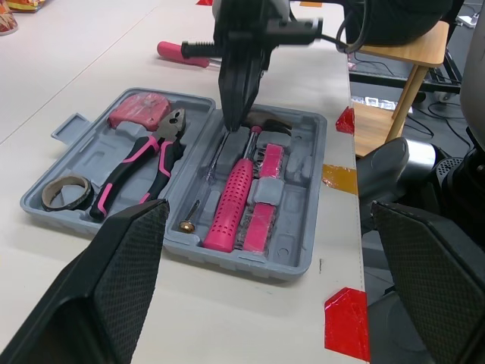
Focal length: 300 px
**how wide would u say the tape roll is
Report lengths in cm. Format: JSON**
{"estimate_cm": 4.6}

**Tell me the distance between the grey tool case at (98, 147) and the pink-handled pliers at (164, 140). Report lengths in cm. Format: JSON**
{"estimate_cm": 7.3}

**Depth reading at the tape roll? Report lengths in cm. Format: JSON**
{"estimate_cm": 27.4}

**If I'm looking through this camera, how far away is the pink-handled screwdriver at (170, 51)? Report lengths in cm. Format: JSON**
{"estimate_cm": 45.4}

